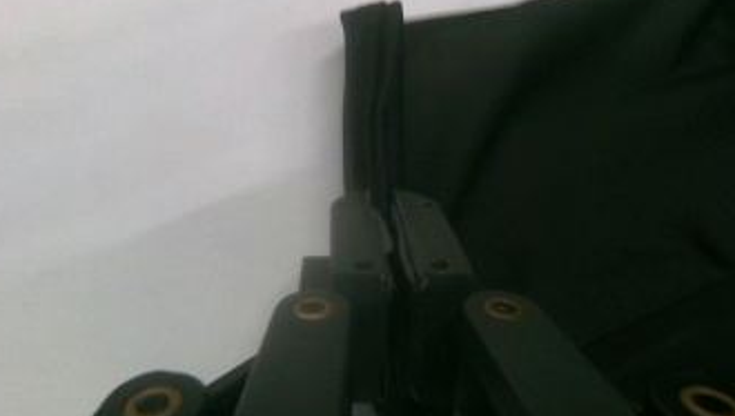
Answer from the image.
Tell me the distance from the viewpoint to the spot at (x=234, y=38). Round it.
6in
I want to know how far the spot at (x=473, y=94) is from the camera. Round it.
7in
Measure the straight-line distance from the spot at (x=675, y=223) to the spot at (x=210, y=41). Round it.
7in
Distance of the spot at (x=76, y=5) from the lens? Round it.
6in
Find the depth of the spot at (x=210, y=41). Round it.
6in
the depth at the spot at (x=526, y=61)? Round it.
7in
